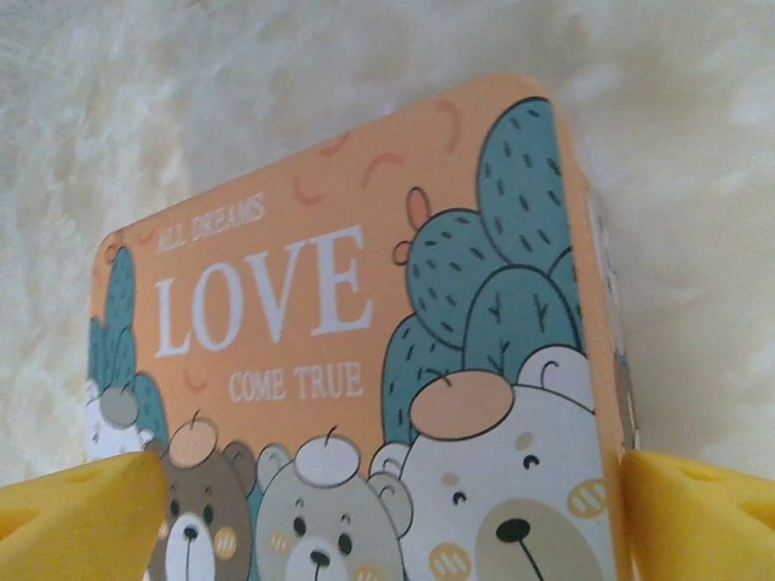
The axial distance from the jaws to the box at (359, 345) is 0.022 meters.
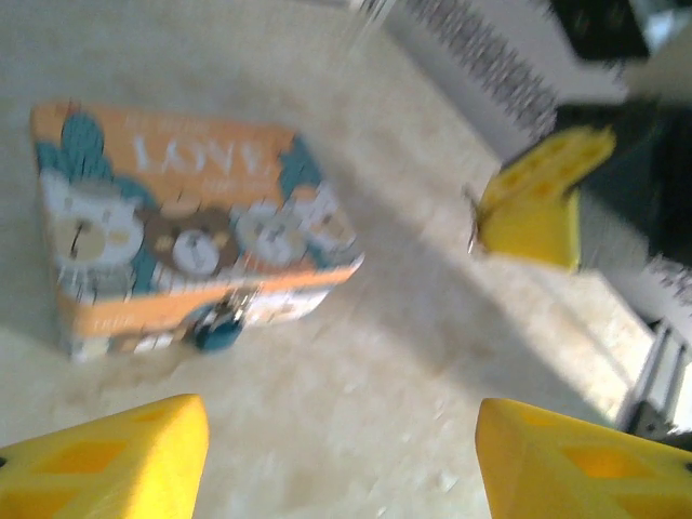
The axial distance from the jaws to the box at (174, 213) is 0.148 meters.
